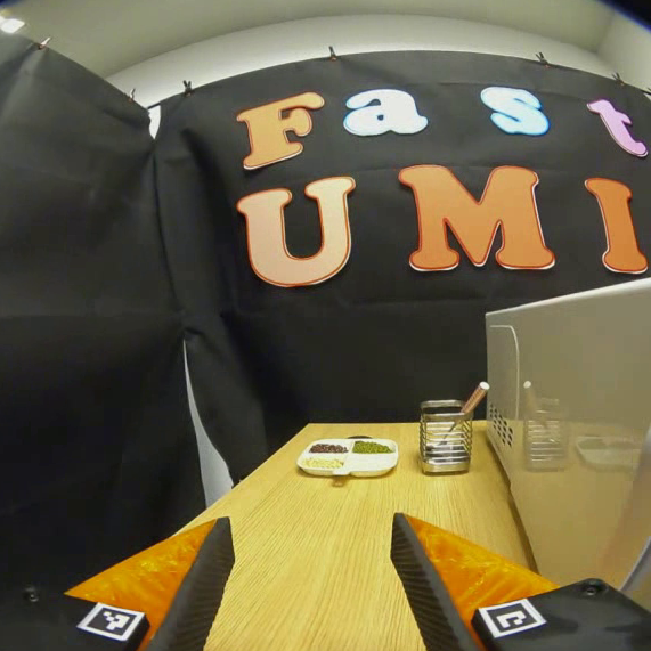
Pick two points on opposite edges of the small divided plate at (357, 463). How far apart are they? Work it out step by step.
Real size ≈ 16.3 cm
Edge pixels: (299, 457), (398, 457)
Size in pixels = 398 - 299 = 99 px
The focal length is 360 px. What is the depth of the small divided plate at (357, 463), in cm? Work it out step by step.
Depth = focal length × real size / size in pixels = 360 × 16.3 / 99 = 59.3 cm
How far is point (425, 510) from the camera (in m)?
0.389
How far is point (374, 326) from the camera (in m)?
0.865
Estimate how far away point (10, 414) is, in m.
0.483
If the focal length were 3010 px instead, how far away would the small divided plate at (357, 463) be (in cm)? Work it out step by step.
Depth = focal length × real size / size in pixels = 3010 × 16.3 / 99 = 495.6 cm
